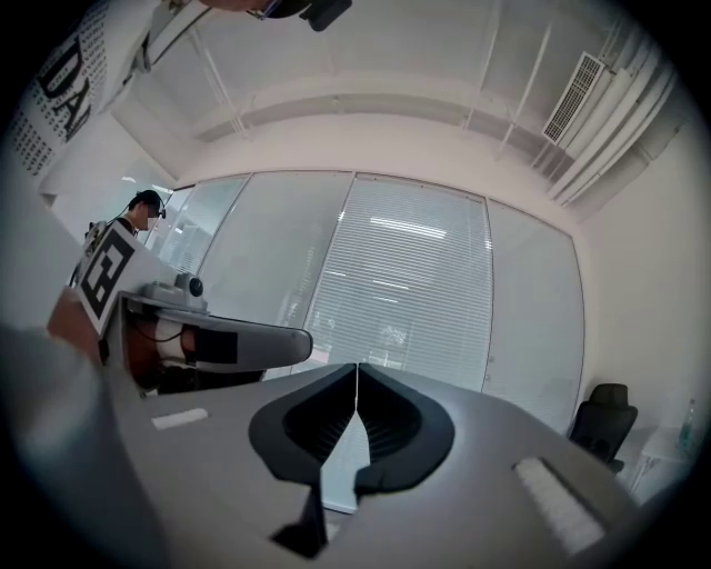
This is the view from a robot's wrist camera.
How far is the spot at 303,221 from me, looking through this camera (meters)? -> Somewhere near 1.17m.
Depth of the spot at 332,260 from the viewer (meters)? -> 1.06m from the camera.
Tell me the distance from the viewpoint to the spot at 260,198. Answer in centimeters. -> About 131cm from the camera.
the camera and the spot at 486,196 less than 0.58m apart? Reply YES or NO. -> NO.
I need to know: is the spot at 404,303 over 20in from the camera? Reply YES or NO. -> YES.
